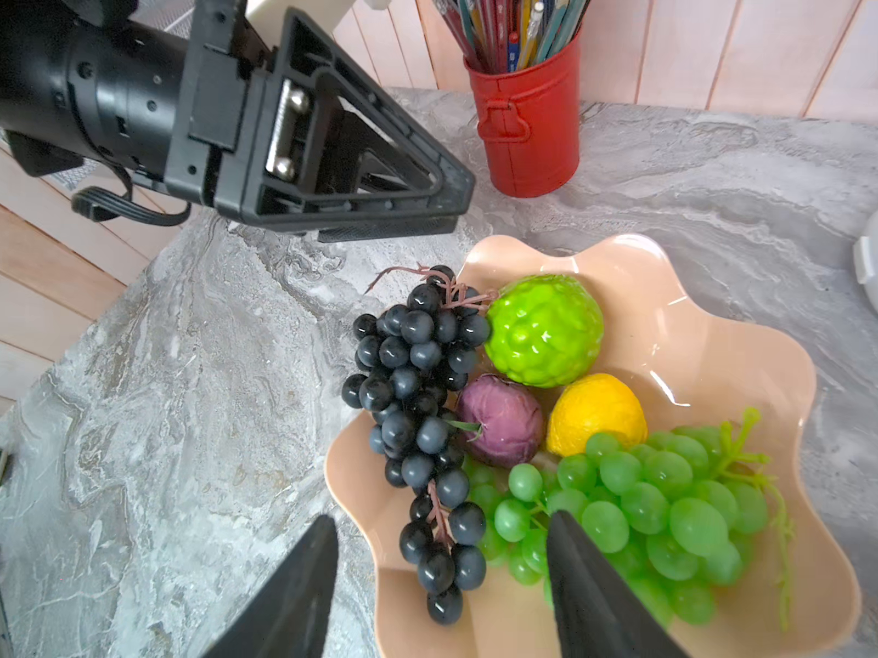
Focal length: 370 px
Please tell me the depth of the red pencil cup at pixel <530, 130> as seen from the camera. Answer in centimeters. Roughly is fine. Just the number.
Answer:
31
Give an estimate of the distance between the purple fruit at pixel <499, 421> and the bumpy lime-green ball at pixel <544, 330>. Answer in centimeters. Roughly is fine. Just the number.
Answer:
6
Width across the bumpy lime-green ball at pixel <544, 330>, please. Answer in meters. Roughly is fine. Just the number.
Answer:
0.06
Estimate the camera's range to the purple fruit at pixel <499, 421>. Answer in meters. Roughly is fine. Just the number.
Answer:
0.21
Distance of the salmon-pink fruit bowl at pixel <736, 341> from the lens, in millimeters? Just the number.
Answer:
195
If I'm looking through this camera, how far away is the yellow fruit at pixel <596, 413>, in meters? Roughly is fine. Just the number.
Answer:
0.20
